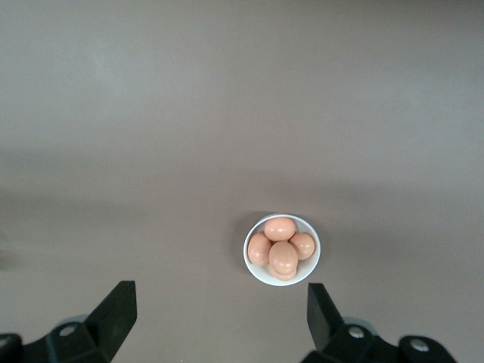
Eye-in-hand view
[request] Tell me how much farther the gripper must advance to line up with the white bowl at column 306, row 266.
[reply] roughly 11.7 in
[request] Tell me how much farther the gripper must advance to line up with the brown egg at column 280, row 228.
[reply] roughly 11.0 in
[request] how far is the brown egg at column 280, row 228 off the gripper centerline, left or right?
[reply] 2.7 in right
